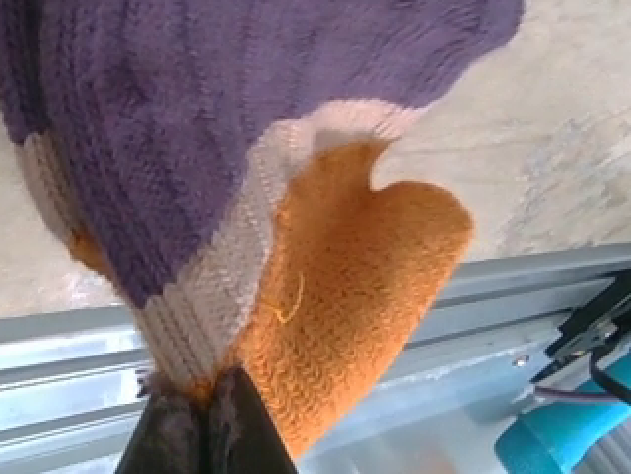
What distance is the surface at (307, 126) from the camera at?
1: 13.3 centimeters 2: 19.9 centimeters
1: 13.3 centimeters
For this image, determine the depth of the surface at (204, 84).
1: 15.3 centimeters 2: 9.9 centimeters 3: 6.4 centimeters
2: 9.9 centimeters
Along the viewing direction, how far away is the surface at (188, 439)?
1: 4.6 centimeters 2: 7.6 centimeters
2: 7.6 centimeters
